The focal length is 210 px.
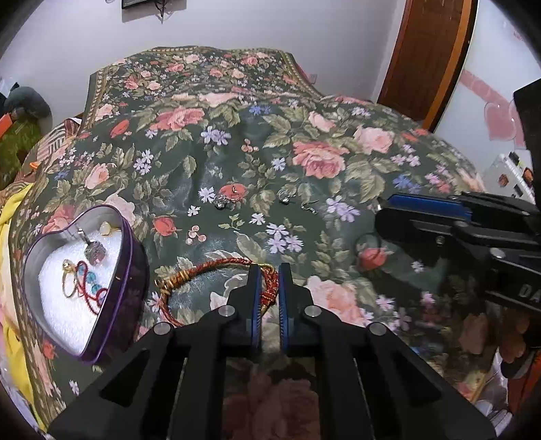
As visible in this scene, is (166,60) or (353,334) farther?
(166,60)

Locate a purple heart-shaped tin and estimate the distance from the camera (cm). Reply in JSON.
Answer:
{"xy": [133, 271], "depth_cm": 10.1}

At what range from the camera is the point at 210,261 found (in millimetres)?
133

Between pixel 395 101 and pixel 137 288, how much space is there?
2.281 m

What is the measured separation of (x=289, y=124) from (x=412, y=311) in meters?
0.216

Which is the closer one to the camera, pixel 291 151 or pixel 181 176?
pixel 181 176

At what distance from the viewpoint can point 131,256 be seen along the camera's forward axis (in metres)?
0.101

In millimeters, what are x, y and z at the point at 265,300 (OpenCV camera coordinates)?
(-3, 48, 119)

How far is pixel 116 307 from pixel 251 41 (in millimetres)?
1636

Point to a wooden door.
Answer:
(427, 55)

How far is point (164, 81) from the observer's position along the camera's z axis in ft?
1.510

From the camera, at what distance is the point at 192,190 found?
0.542 ft

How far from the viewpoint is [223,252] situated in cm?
13.7

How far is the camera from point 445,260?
4.78 inches

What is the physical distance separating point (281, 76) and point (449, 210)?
28.32 inches

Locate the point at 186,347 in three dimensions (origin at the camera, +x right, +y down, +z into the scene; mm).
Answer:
(-31, 47, 62)

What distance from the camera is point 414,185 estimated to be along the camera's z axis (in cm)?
14.8

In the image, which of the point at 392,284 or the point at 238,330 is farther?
the point at 392,284

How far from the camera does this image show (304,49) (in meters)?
1.240
